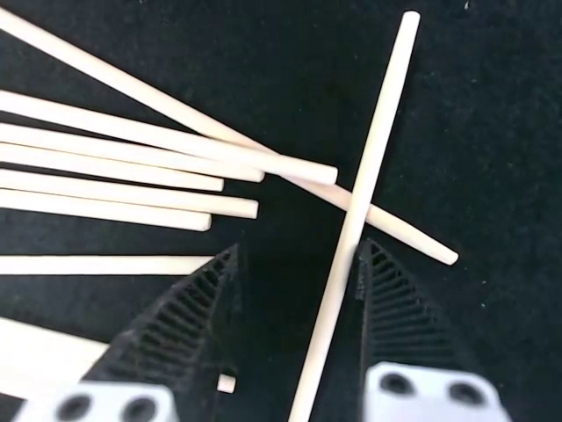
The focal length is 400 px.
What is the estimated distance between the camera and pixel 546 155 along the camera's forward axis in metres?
0.125

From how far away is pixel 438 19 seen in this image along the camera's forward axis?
124 millimetres

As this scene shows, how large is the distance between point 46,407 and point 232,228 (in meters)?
0.069

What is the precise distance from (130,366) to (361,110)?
9.5 centimetres

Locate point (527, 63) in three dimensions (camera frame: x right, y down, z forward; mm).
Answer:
(78, -44, 124)

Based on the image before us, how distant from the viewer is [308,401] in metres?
0.126

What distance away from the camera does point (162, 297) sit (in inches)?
4.00

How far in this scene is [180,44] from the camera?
0.408 feet

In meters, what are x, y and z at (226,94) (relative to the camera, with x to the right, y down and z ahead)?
(-0.015, -0.035, 0.125)

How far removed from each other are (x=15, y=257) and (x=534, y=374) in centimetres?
17.1

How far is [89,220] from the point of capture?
12.7cm

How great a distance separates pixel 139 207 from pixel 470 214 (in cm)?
10.4

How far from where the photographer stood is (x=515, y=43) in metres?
0.123

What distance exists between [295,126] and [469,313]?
3.21 inches

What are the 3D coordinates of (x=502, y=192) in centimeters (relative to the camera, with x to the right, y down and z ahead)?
(7.1, -0.4, 12.6)

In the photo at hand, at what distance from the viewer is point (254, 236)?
127 mm

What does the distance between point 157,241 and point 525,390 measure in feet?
0.422

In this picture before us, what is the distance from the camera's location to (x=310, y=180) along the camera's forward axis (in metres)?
0.121
